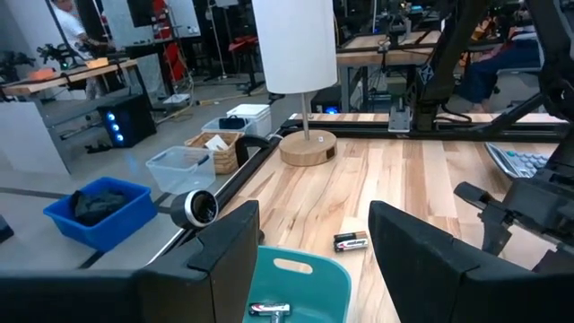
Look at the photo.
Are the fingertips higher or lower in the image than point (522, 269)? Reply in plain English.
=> The fingertips are higher in the image.
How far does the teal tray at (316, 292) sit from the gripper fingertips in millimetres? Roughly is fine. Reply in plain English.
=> The gap from the gripper tips to the teal tray is around 252 mm.
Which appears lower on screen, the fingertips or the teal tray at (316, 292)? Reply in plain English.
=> The teal tray at (316, 292) is lower in the shot.
